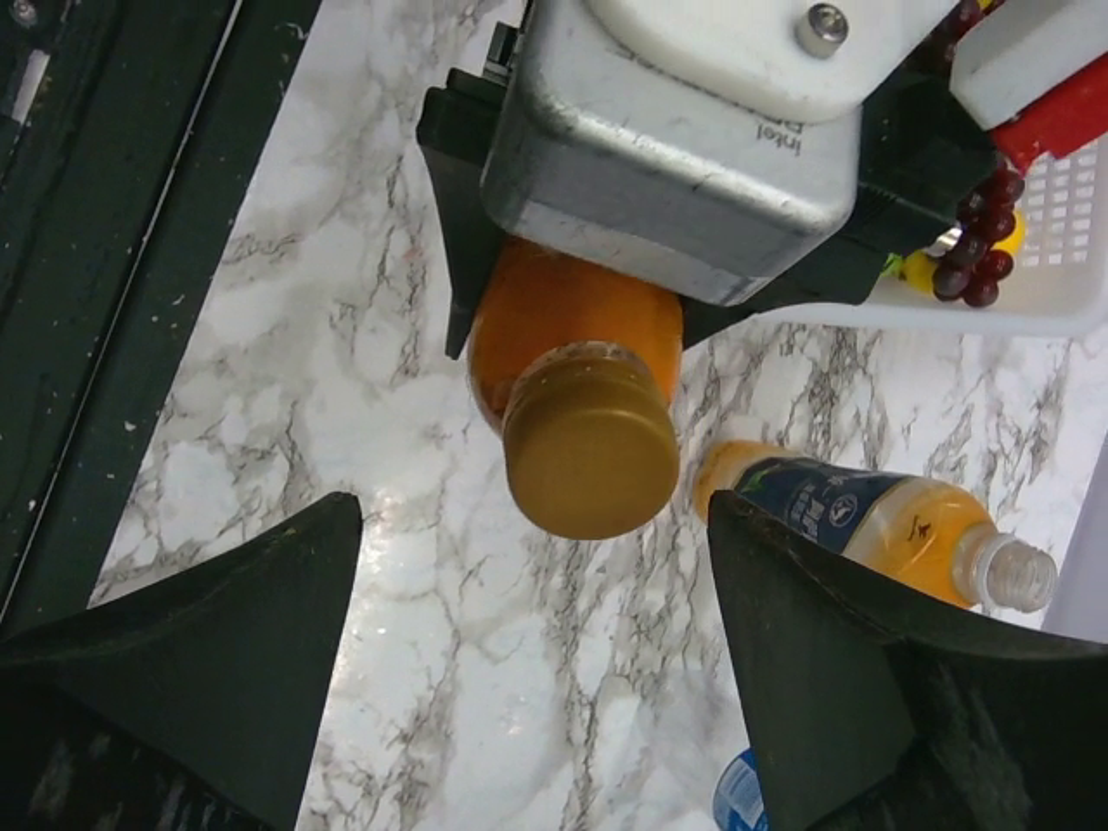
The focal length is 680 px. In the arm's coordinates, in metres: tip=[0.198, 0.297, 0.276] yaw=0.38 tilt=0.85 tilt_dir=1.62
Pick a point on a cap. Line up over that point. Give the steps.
Cap: at (591, 442)
Spot straight below the gripper: (524, 505)
Gap right in the image ≈ 0.012 m
Gap up in the image ≈ 0.014 m
Image right, in the arm's axes = (cos(yaw), sin(yaw)) = (cos(0.38), sin(0.38)) = (0.929, 0.371)
Image up, in the arm's axes = (-sin(yaw), cos(yaw)) = (-0.371, 0.929)
Move = gap right × image right + gap up × image up = 0.012 × (0.929, 0.371) + 0.014 × (-0.371, 0.929) = (0.006, 0.017) m
New position = tip + move = (0.198, 0.297) + (0.006, 0.017) = (0.204, 0.314) m
Distance to move = √(0.006² + 0.017²) = 0.018 m
Lined up to begin with (within 0.02 m)? 0.018 < 0.02, so yes
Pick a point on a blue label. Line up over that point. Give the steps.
Blue label: at (821, 501)
Spot straight below the gripper: (524, 505)
Gap right in the image ≈ 0.202 m
Gap up in the image ≈ -0.040 m
Image right, in the arm's axes = (cos(yaw), sin(yaw)) = (cos(0.38), sin(0.38)) = (0.929, 0.371)
Image up, in the arm's axes = (-sin(yaw), cos(yaw)) = (-0.371, 0.929)
Move = gap right × image right + gap up × image up = 0.202 × (0.929, 0.371) + (-0.040) × (-0.371, 0.929) = (0.202, 0.038) m
New position = tip + move = (0.198, 0.297) + (0.202, 0.038) = (0.400, 0.335) m
Distance to move = √(0.202² + 0.038²) = 0.206 m
Lined up to begin with (within 0.02 m)? 0.206 ≥ 0.02, so no
